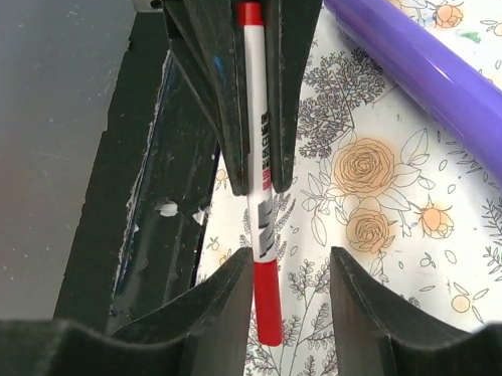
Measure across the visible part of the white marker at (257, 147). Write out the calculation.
Physical span ≈ 14.0 cm
Endpoints: (249, 2), (270, 345)
Span in the image = √((270 - 249)² + (345 - 2)²) = 344 px
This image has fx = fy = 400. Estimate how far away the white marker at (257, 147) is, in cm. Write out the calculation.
Depth = focal length · physical span / span in the image = 400 · 14.0 / 344 = 16.3 cm
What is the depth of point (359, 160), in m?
0.253
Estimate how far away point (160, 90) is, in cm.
32.9
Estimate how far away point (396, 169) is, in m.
0.243
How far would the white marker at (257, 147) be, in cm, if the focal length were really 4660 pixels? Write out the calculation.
Depth = focal length · physical span / span in the image = 4660 · 14.0 / 344 = 189.7 cm
